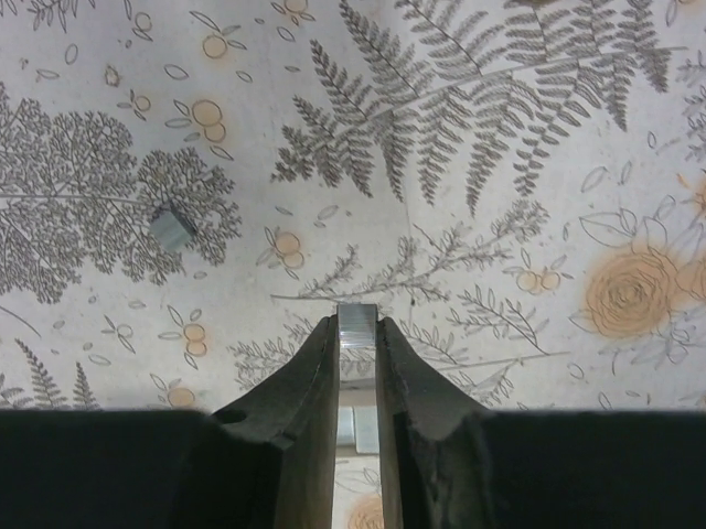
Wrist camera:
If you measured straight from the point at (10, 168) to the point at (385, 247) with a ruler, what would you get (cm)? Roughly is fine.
16 centimetres
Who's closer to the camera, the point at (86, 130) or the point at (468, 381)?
the point at (86, 130)
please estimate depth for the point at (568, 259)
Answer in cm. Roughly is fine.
20 centimetres
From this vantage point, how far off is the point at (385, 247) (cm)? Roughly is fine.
20 centimetres
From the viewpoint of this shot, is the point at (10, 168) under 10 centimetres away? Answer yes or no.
no
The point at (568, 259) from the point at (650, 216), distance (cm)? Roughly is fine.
4 centimetres
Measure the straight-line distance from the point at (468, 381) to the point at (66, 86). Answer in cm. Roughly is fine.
21 centimetres
